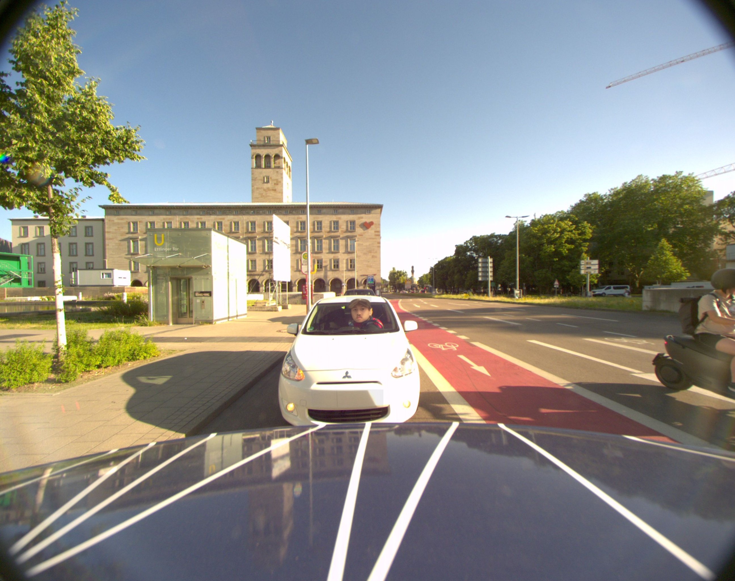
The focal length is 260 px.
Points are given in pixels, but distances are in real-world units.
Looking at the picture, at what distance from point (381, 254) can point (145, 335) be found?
49174 mm

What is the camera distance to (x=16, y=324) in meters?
11.3

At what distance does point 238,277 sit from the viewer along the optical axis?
1359cm

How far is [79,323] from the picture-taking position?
39.1 feet

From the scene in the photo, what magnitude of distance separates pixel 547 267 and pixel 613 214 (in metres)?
19.7

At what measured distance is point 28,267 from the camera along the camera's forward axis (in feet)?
158

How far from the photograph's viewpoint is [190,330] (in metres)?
10.4

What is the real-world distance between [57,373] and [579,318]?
1754 centimetres

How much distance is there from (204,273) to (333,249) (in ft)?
149

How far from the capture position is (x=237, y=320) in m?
13.6

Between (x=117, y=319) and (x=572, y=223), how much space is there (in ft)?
222

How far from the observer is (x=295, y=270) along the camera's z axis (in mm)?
55836

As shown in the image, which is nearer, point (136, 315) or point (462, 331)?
point (462, 331)

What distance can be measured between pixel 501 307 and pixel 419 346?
47.8ft

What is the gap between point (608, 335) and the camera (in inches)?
330

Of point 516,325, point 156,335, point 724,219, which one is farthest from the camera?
point 724,219

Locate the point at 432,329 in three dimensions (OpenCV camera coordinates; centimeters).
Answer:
(257, 148, 1046)

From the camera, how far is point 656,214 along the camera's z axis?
173 feet

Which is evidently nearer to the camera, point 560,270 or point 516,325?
point 516,325

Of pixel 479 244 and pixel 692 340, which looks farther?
pixel 479 244

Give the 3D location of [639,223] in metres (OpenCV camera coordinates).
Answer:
(53.74, -13.94, 51.26)

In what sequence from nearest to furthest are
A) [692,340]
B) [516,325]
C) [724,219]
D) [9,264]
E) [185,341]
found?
[692,340] → [185,341] → [516,325] → [9,264] → [724,219]

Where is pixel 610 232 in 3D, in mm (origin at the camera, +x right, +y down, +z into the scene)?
(51827, -13036, 55274)
